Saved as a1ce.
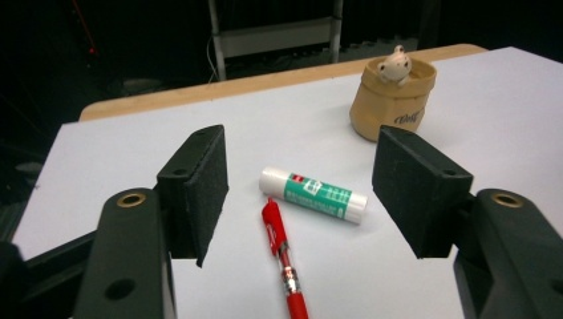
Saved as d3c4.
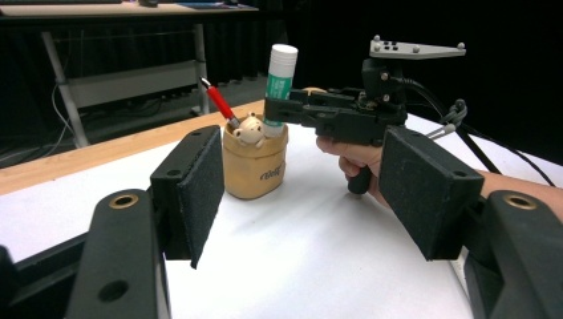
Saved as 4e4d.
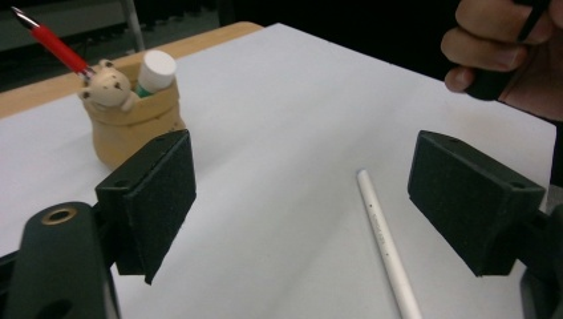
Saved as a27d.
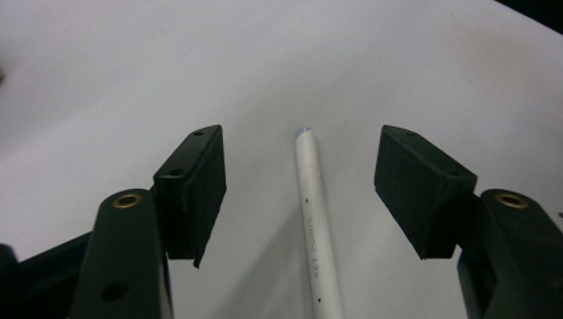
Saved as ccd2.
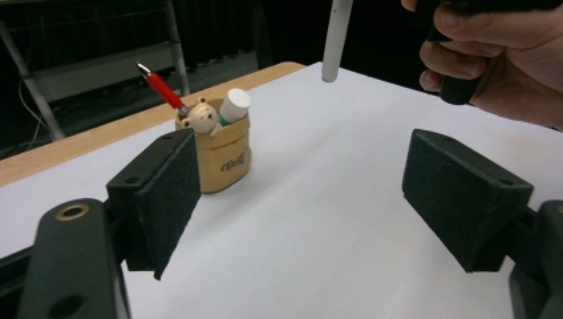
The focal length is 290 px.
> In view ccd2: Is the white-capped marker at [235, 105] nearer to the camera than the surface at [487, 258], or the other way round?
The surface at [487, 258].
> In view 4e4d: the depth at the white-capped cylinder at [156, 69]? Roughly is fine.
23 centimeters.
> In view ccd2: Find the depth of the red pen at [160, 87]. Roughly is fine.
28 centimeters.
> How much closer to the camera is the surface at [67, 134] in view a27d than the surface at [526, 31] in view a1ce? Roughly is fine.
79 centimeters.
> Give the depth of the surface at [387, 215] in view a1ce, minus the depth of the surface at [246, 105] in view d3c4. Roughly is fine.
-38 centimeters.
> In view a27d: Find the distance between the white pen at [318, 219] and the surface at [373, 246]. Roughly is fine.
3 centimeters.
